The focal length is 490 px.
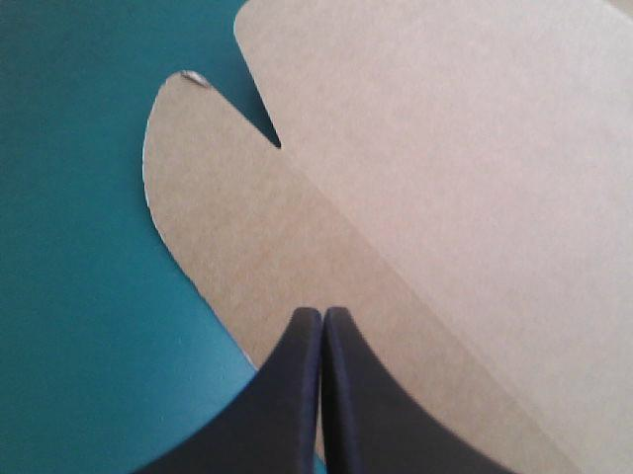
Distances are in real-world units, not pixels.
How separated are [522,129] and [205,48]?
0.244m

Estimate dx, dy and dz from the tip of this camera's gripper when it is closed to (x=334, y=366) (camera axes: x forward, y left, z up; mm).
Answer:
(-32, -2, 4)

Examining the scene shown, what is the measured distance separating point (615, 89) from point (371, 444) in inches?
15.09

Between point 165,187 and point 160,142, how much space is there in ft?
0.115

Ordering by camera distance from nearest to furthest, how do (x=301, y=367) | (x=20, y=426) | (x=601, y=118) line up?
(x=301, y=367)
(x=20, y=426)
(x=601, y=118)

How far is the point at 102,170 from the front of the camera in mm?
342

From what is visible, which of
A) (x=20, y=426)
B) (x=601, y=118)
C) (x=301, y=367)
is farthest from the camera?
(x=601, y=118)

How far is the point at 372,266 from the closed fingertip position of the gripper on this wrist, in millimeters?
188

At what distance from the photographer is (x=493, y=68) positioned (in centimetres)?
36.6

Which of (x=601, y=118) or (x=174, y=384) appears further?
(x=601, y=118)

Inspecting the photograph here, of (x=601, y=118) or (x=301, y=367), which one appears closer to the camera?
(x=301, y=367)

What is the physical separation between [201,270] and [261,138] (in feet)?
0.329

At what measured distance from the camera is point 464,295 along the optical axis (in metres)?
0.299

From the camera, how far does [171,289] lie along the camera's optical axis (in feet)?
1.006

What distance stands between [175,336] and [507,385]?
0.196 m

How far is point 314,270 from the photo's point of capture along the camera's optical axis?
0.306 m

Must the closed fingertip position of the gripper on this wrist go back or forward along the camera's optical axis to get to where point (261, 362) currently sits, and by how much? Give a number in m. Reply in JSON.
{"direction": "forward", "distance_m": 0.165}

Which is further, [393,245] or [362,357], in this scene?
[393,245]

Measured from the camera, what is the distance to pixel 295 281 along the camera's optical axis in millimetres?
304

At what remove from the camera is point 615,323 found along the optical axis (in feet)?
0.964

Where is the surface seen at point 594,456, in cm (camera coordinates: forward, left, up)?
(26.5, -15.0, -13.1)

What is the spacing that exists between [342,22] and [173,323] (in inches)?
10.13

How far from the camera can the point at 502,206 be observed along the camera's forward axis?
1.059 feet

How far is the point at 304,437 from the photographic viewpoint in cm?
6.7

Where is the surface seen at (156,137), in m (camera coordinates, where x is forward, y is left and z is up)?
(0.346, 0.112, 0.054)

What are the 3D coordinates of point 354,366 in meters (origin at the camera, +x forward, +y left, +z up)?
(0.089, -0.007, -0.028)

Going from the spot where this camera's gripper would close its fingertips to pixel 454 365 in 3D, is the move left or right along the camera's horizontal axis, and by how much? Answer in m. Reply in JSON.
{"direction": "right", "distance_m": 0.079}
